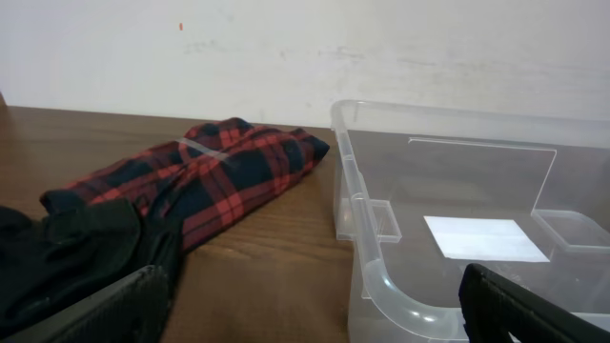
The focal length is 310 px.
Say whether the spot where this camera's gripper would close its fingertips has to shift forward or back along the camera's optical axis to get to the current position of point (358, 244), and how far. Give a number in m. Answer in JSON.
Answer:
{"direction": "forward", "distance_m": 0.071}

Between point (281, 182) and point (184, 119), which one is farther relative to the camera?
point (184, 119)

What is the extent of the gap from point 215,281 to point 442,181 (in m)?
0.298

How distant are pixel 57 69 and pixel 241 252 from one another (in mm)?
528

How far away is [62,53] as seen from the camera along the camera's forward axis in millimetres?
545

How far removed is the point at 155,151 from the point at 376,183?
289 millimetres

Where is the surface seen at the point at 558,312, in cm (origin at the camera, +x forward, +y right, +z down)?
(6.4, 5.2, 2.9)

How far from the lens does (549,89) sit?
611mm

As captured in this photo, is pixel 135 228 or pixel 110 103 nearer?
pixel 135 228

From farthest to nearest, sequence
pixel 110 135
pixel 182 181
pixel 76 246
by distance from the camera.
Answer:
pixel 110 135
pixel 182 181
pixel 76 246

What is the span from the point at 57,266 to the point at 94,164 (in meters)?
0.272

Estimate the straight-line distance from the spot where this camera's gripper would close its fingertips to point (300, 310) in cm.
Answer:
19.7

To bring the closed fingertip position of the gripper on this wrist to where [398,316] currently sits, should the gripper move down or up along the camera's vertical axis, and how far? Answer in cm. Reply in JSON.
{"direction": "down", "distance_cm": 2.9}

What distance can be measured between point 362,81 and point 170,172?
388mm

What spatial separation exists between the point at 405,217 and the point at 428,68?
34.0cm

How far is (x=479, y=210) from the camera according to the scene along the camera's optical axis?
0.407 metres

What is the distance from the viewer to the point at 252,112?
0.612 meters

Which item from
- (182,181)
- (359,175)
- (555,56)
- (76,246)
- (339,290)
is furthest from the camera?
(555,56)

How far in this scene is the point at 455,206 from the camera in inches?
16.06

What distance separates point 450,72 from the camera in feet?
1.923

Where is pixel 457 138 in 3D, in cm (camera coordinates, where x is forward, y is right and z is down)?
(37.4, 18.2, -4.0)

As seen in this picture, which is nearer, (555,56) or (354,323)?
(354,323)

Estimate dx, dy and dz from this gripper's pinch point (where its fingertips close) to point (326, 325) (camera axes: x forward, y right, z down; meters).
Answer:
(0.167, 0.017, 0.097)

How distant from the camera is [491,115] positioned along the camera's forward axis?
1.199 ft

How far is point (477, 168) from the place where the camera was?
39.3 centimetres

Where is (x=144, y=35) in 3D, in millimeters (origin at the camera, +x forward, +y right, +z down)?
(536, -285, -238)

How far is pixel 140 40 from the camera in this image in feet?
1.770
